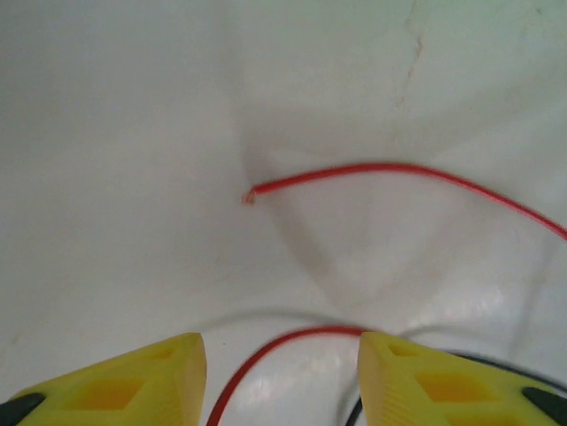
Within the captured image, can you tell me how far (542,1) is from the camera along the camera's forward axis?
128 mm

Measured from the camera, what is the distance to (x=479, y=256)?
0.138 meters

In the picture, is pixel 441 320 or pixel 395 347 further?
pixel 441 320

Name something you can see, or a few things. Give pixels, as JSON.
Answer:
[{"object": "black wire", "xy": [352, 419]}, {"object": "red wire", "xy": [284, 338]}]

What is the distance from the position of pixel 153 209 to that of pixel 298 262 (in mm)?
52

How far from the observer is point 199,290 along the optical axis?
129mm

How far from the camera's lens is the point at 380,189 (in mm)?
131

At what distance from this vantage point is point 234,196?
0.414 feet

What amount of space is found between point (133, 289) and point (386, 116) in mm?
104

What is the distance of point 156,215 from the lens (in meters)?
0.124

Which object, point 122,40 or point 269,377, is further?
point 269,377

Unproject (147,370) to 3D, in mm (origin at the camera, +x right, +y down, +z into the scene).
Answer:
(-26, 30, 72)

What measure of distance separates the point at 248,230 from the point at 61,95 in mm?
73

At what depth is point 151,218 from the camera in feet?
0.408

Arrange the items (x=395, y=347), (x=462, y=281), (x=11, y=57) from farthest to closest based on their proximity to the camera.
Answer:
1. (x=462, y=281)
2. (x=11, y=57)
3. (x=395, y=347)

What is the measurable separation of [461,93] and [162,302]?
125 mm

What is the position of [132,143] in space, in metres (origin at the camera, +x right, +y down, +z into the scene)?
(-0.049, -0.022, 0.121)

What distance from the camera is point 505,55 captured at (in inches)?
5.09
